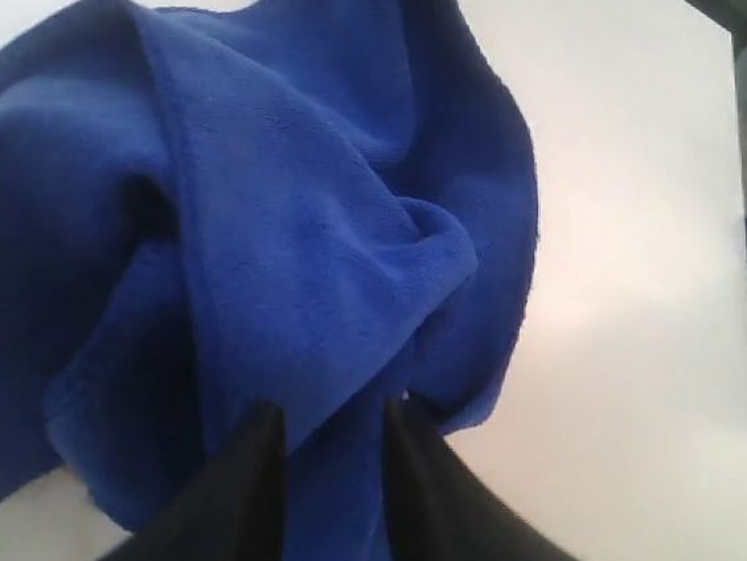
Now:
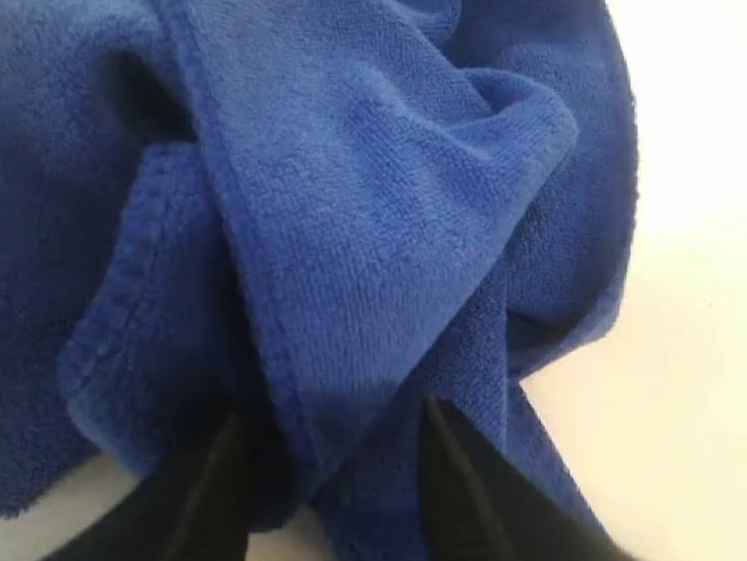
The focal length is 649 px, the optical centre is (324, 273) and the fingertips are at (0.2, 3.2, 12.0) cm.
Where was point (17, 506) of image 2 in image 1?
out of view
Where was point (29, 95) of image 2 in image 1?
[66, 198]
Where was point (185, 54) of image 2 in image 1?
[184, 184]
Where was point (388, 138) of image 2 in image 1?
[326, 255]
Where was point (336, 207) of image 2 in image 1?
[275, 304]
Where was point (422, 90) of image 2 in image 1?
[365, 215]
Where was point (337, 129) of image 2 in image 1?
[289, 243]
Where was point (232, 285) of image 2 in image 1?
[188, 352]
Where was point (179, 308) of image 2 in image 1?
[143, 364]
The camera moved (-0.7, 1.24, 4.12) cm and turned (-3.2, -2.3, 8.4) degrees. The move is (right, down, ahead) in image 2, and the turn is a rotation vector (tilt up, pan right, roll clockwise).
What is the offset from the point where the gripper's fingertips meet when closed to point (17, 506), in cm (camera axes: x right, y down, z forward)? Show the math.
Match in image 1: out of view, so can't triangulate
Estimated depth ≈ 12.1 cm
Right of the camera = (x − centre x) × depth ÷ focal length = (17 − 324) × 12.1 ÷ 649 = -5.7 cm
Down from the camera = (y − centre y) × depth ÷ focal length = (506 − 273) × 12.1 ÷ 649 = 4.3 cm
Offset = (right, down, depth) − fingertips = (-5.7, 4.3, 12.1) − (0.2, 3.2, 12.0) = (-5.9, 1.1, 0.1) cm
Would the fingertips close on that exact spot? no
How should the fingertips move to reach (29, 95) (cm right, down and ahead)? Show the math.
Match in image 1: (66, 198)
Lens distortion: small
Without the rotation = (66, 198) rotated by (3.2, 2.3, -8.4) degrees = (83, 199)
Shift in y = 199 − 95 = 104 px
Pixels from centre = 199 − 273 = -74 px
Depth = (focal length × move down − pixels from centre × move ahead) ÷ shift = (649 × 1.24 − (-74) × 4.12) ÷ 104 = (804.76 − (-304.88)) ÷ 104 = 1109.64 ÷ 104 = 10.7 cm
Right of the camera = (x − centre x) × depth ÷ focal length = (29 − 324) × 10.7 ÷ 649 = -4.9 cm
Down from the camera = (y − centre y) × depth ÷ focal length = (95 − 273) × 10.7 ÷ 649 = -2.9 cm
Offset = (right, down, depth) − fingertips = (-4.9, -2.9, 10.7) − (0.2, 3.2, 12.0) = (-5.1, -6.1, -1.3) cm
Would the fingertips close on that exact spot? no
